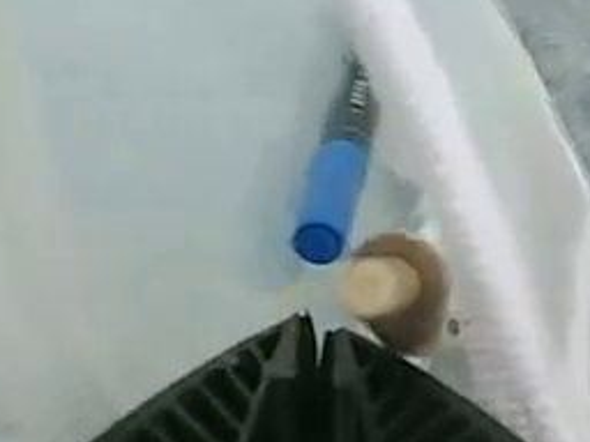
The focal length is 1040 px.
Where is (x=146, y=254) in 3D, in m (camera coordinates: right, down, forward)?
(-0.033, 0.007, 0.241)

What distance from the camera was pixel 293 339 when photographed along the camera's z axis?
0.422ft

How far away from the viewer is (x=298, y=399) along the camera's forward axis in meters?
0.123

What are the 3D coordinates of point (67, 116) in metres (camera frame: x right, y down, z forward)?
(-0.055, -0.026, 0.259)

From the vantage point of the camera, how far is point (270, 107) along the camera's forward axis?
26.8 cm

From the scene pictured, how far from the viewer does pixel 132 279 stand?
237 mm

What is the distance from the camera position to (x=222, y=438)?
110mm

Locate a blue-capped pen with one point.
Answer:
(330, 192)

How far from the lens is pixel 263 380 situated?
0.391 feet

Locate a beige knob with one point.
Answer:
(397, 288)

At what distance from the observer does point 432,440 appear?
4.30 inches

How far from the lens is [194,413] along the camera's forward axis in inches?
4.51
